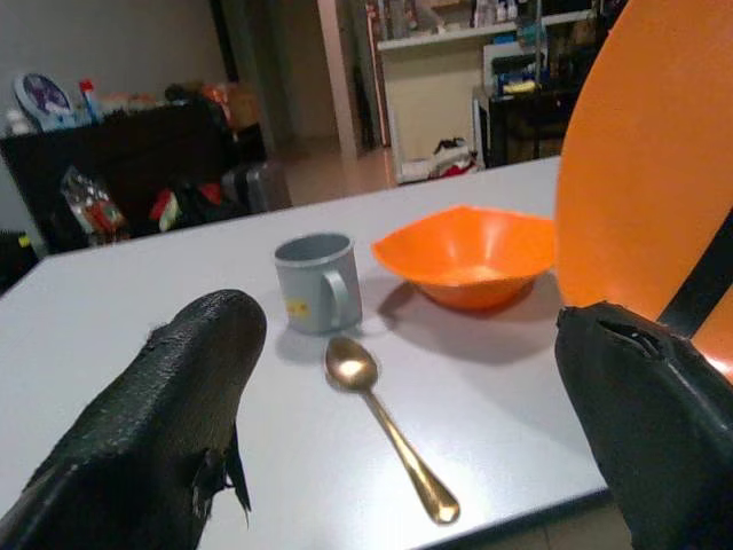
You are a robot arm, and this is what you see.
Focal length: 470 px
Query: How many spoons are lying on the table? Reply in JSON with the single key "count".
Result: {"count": 1}
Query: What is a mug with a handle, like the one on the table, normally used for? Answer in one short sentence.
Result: It is normally used for holding and drinking beverages.
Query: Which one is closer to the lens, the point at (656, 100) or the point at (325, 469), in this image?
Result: point at (656, 100)
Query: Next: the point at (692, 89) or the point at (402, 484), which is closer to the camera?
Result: point at (692, 89)
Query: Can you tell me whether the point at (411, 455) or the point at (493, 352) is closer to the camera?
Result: point at (411, 455)
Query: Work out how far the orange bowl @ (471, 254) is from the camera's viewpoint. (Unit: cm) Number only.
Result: 52.6
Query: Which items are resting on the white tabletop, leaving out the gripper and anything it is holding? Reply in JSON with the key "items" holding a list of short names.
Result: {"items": ["grey mug", "gold spoon", "orange bowl"]}
